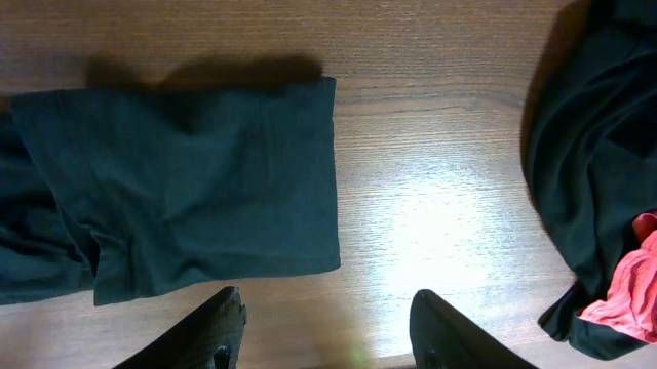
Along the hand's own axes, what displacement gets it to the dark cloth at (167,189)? It's 0.113m left, 0.030m down and 0.141m forward.
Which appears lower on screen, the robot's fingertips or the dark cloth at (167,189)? The robot's fingertips are lower in the image.
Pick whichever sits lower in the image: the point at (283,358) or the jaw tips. The point at (283,358) is lower in the image.
